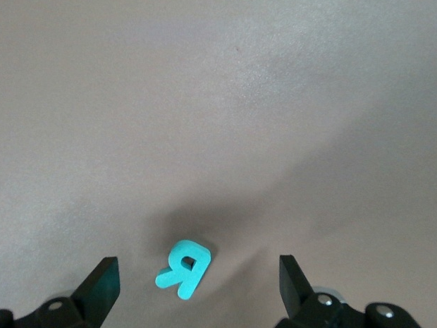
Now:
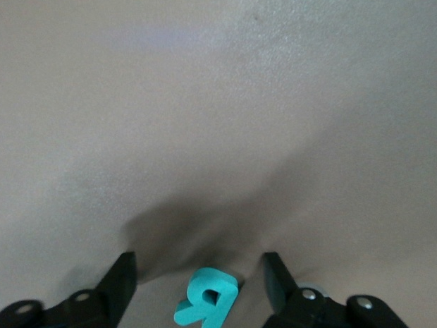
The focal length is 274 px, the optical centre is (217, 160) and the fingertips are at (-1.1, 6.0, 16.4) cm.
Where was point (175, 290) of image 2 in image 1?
[158, 259]
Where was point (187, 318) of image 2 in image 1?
[166, 281]
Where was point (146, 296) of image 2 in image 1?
[133, 266]
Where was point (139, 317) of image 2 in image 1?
[126, 284]
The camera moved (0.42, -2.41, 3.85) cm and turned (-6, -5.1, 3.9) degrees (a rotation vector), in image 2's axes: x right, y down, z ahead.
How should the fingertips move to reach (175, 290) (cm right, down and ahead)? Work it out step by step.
Same point in image 1: (158, 259)
Lens distortion: small
Without the rotation = (158, 259) rotated by (6, 5.1, -3.9) degrees = (190, 229)
Parallax in y = 229 − 290 = -61 px
Pixels from centre = 229 − 160 = 69 px
Depth = (focal length × move down − pixels from centre × move ahead) / parallax = (274 × (-2.41) − 69 × 3.85) / (-61) = (-660.34 − 265.65) / (-61) = -925.99 / (-61) = 15.2 cm
Right of the camera = (x − centre x) × depth / focal length = (175 − 217) × 15.2 / 274 = -2.3 cm
Down from the camera = (y − centre y) × depth / focal length = (290 − 160) × 15.2 / 274 = 7.2 cm
Offset = (right, down, depth) − fingertips = (-2.3, 7.2, 15.2) − (-1.1, 6.0, 16.4) = (-1.2, 1.2, -1.2) cm
Is that point where the fingertips would close? maybe
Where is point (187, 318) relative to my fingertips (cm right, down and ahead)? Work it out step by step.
Same point in image 1: (166, 281)
Lens distortion: small
Without the rotation = (166, 281) rotated by (6, 5.1, -3.9) degrees = (199, 249)
Parallax in y = 249 − 318 = -69 px
Pixels from centre = 249 − 160 = 89 px
Depth = (focal length × move down − pixels from centre × move ahead) / parallax = (274 × (-2.41) − 89 × 3.85) / (-69) = (-660.34 − 342.65) / (-69) = -1002.99 / (-69) = 14.5 cm
Right of the camera = (x − centre x) × depth / focal length = (187 − 217) × 14.5 / 274 = -1.6 cm
Down from the camera = (y − centre y) × depth / focal length = (318 − 160) × 14.5 / 274 = 8.4 cm
Offset = (right, down, depth) − fingertips = (-1.6, 8.4, 14.5) − (-1.1, 6.0, 16.4) = (-0.5, 2.4, -1.9) cm
Is that point where the fingertips would close? no
